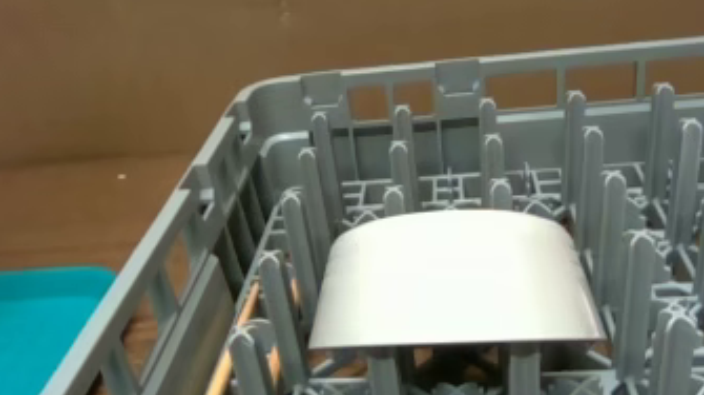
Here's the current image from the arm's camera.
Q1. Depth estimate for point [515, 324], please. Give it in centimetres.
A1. The camera is 22 centimetres from point [515, 324].

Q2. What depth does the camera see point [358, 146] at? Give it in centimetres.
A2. Close to 50 centimetres.

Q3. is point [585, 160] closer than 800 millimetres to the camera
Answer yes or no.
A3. Yes

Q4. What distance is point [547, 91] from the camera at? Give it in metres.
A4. Somewhere near 0.48 metres.

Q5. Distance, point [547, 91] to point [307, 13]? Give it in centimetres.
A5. Somewhere around 22 centimetres.

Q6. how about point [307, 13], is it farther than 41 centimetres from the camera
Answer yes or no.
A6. Yes

